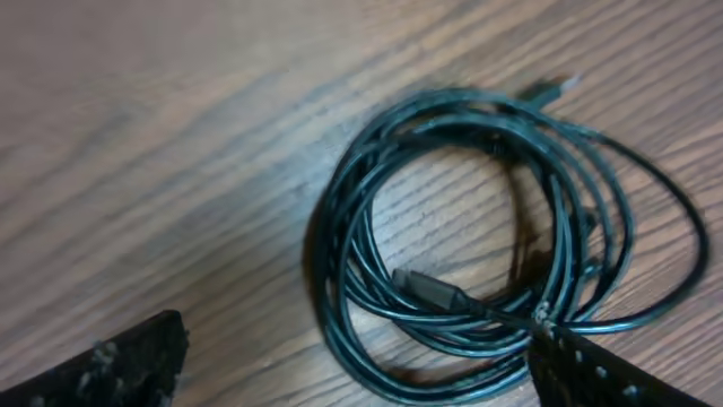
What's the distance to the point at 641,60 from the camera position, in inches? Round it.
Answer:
8 inches
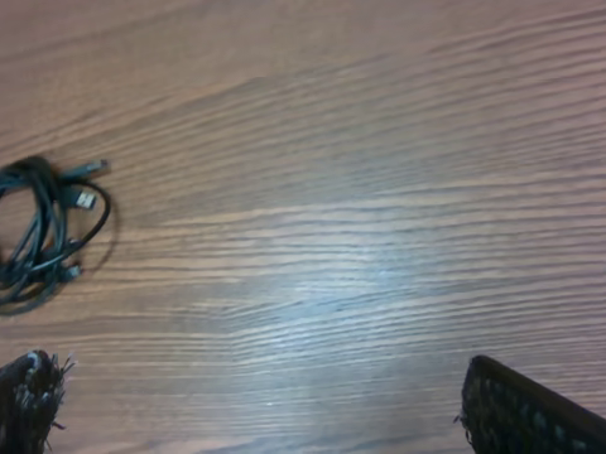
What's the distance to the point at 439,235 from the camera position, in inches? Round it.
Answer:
12 inches
